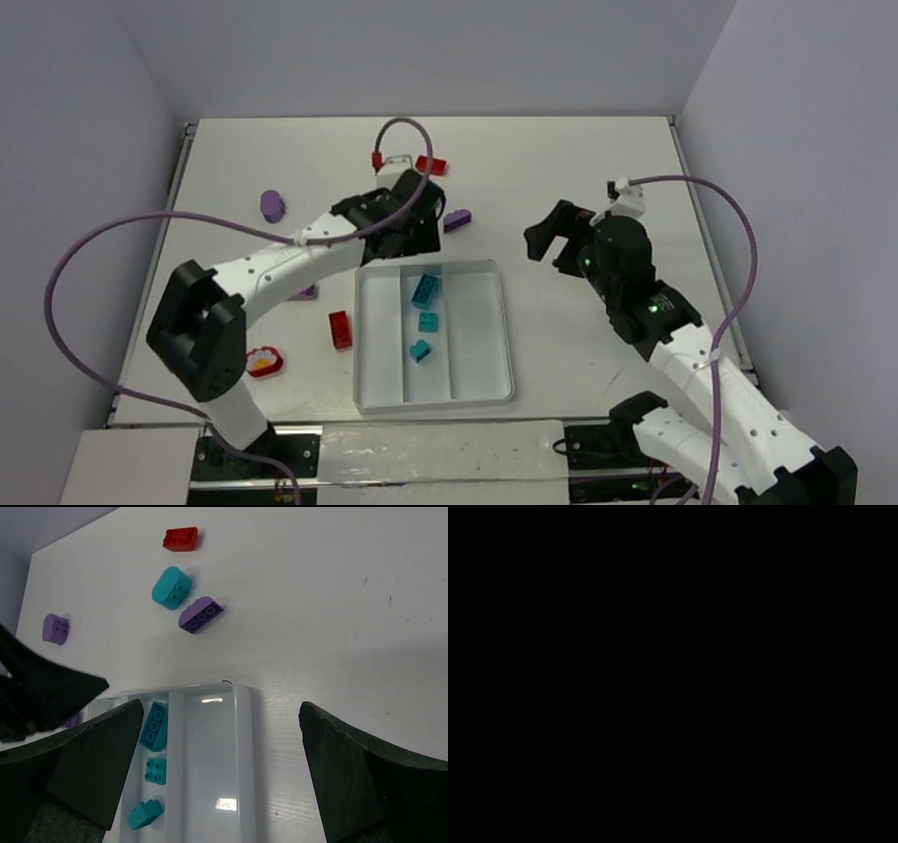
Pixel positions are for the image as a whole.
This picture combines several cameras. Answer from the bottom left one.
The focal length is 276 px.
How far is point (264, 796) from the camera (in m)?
0.32
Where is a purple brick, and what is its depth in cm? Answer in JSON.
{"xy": [201, 615], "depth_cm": 38.8}
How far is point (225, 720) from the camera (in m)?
0.36
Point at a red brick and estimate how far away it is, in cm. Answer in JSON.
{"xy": [180, 538], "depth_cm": 44.8}
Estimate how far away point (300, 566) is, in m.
0.36
